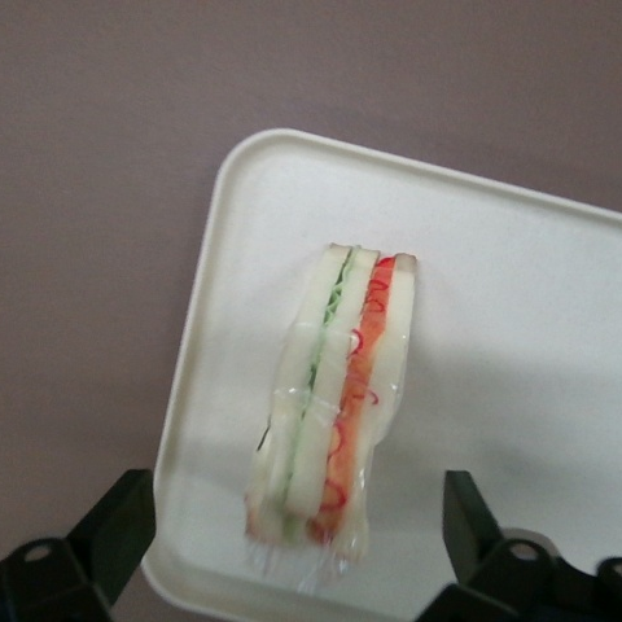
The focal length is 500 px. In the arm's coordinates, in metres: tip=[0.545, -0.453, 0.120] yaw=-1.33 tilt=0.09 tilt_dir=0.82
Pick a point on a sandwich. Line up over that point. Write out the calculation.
Sandwich: at (333, 403)
Going straight down, the gripper lands at: (309, 457)
Error right in the image ≈ 0.008 m
Error up in the image ≈ 0.017 m
Image right, in the arm's axes = (cos(yaw), sin(yaw)) = (cos(-1.33), sin(-1.33)) = (0.238, -0.971)
Image up, in the arm's axes = (-sin(yaw), cos(yaw)) = (0.971, 0.238)
Move = error right · image right + error up · image up = 0.008 · (0.238, -0.971) + 0.017 · (0.971, 0.238) = (0.018, -0.004) m
Goal = tip + move = (0.545, -0.453) + (0.018, -0.004) = (0.563, -0.457) m
Distance to move = √(0.018² + (-0.004)²) = 0.018 m
Already lined up (within 0.02 m)? 0.018 < 0.02, so yes
